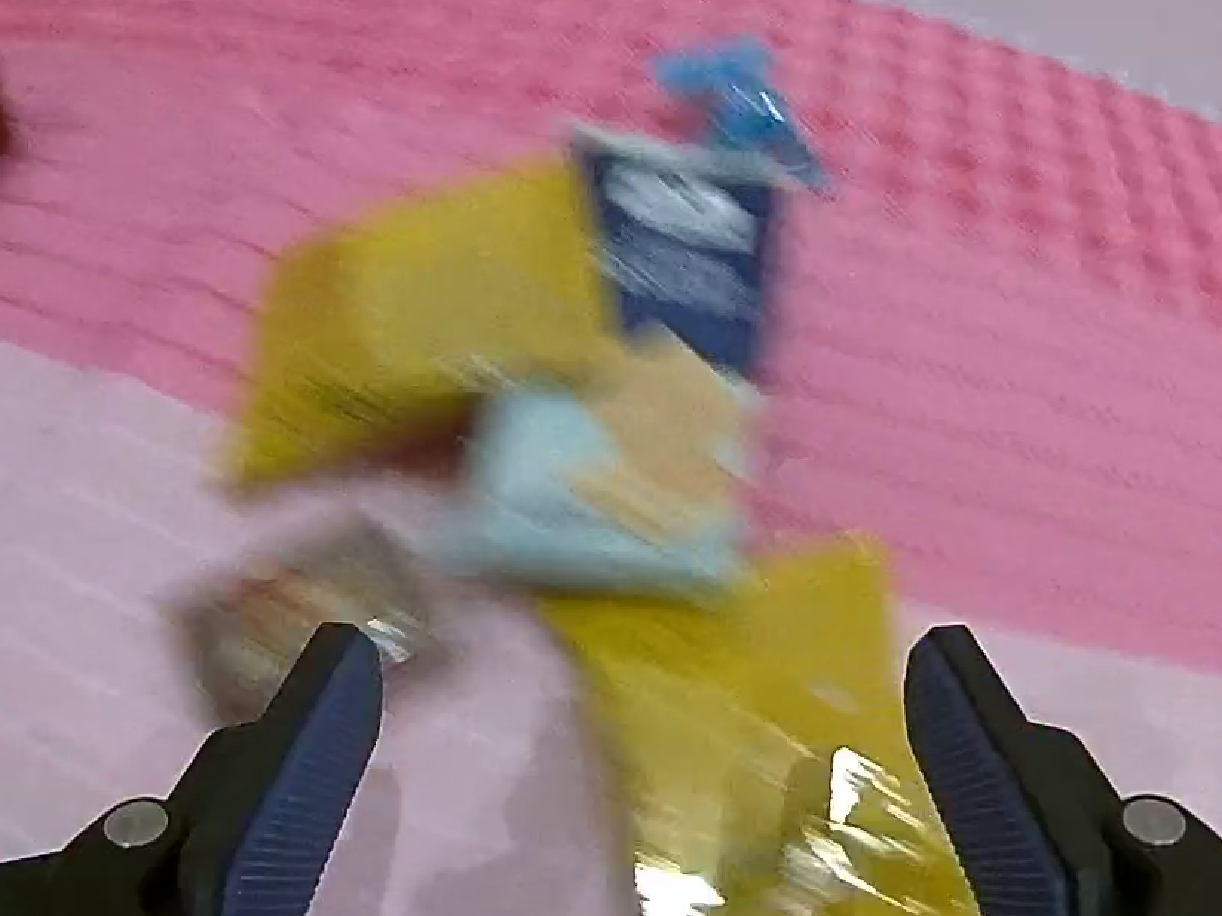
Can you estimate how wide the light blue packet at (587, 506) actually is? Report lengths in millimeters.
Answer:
about 56 millimeters
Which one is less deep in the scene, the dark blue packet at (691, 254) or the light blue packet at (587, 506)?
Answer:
the light blue packet
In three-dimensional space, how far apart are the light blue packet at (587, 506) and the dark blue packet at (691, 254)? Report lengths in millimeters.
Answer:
about 67 millimeters
